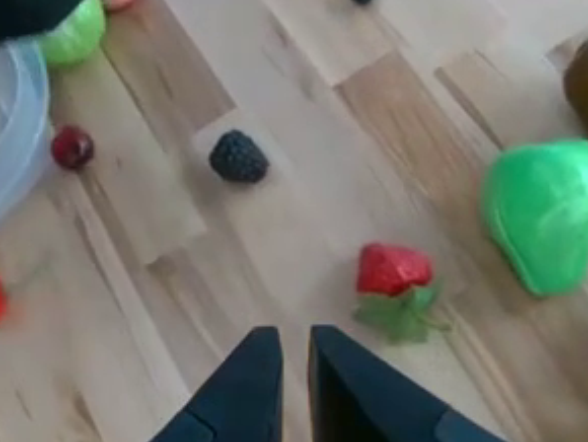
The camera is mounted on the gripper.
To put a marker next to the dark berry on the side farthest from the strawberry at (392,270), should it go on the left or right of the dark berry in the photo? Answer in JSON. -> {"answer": "left"}
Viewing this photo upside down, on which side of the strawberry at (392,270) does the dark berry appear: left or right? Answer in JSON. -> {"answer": "right"}
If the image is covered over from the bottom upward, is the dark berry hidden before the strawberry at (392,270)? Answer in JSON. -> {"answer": "no"}
